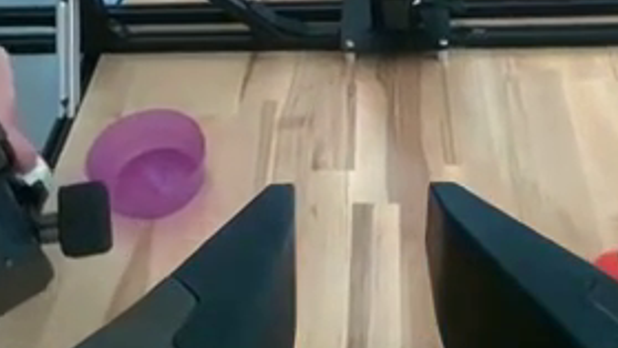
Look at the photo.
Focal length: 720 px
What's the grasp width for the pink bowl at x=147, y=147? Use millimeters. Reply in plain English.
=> The width of the pink bowl at x=147, y=147 is 116 millimeters.
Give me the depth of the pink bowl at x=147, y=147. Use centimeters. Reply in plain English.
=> The distance from the camera to the pink bowl at x=147, y=147 is 76.7 centimeters.
